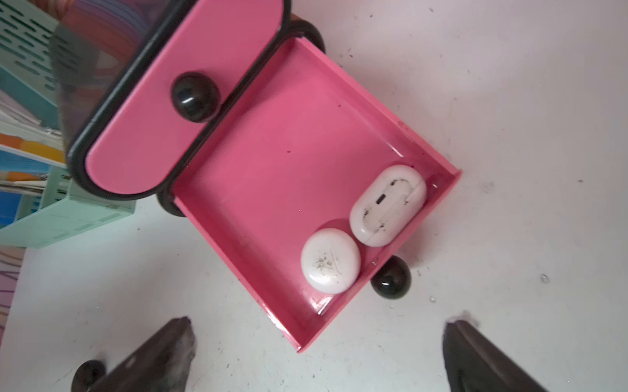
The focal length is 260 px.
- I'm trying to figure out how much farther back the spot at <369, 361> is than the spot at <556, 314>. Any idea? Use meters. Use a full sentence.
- In this image, the spot at <369, 361> is behind the spot at <556, 314> by roughly 0.049 metres.
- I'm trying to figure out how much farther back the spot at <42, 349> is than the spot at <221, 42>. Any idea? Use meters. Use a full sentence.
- In this image, the spot at <42, 349> is behind the spot at <221, 42> by roughly 0.290 metres.
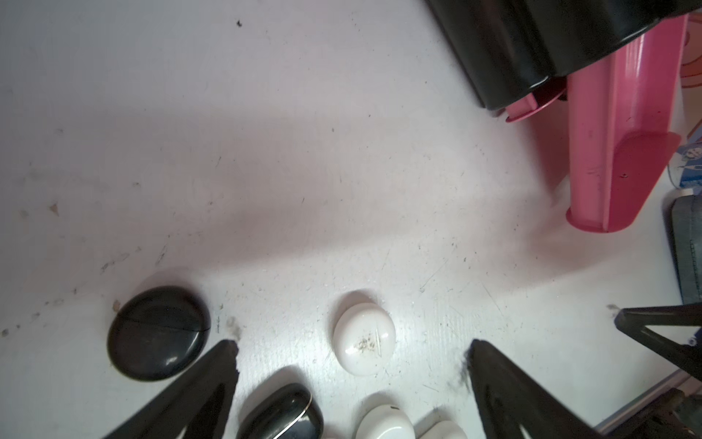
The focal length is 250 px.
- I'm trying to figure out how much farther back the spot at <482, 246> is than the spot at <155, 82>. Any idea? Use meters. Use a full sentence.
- In this image, the spot at <482, 246> is behind the spot at <155, 82> by roughly 0.089 metres.
